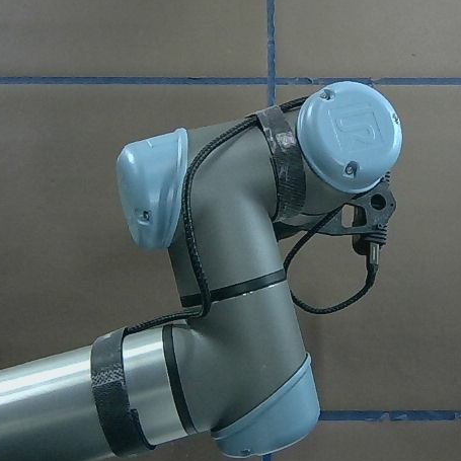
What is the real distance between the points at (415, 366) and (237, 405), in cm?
37.4
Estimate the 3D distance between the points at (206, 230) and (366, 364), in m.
0.388
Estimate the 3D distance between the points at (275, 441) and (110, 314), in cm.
39.0
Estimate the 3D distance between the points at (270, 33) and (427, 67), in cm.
20.8
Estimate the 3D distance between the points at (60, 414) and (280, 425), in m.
0.139
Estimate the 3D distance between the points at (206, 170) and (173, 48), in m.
0.487
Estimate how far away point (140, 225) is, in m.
0.464
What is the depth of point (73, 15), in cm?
93.1
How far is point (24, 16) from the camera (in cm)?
93.1
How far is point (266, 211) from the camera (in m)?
0.488
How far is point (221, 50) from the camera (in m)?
0.914
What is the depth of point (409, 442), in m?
0.749
